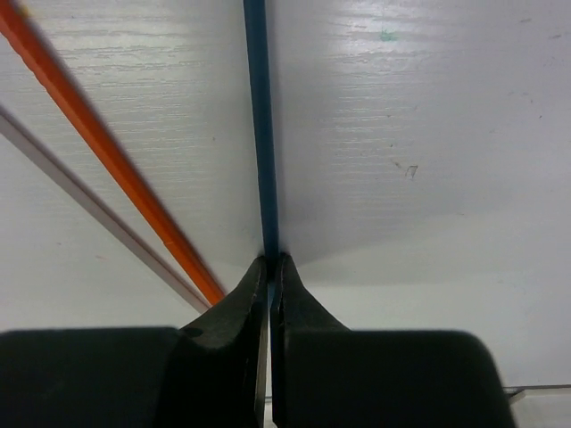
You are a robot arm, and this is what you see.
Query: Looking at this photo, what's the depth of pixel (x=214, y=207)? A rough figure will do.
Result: 0.12m
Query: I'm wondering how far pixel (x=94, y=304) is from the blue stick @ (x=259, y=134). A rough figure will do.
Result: 0.12m
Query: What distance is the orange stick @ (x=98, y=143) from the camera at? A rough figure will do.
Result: 0.10m
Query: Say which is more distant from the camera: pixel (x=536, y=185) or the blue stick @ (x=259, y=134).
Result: pixel (x=536, y=185)
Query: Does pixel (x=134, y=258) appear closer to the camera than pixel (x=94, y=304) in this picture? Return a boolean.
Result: true
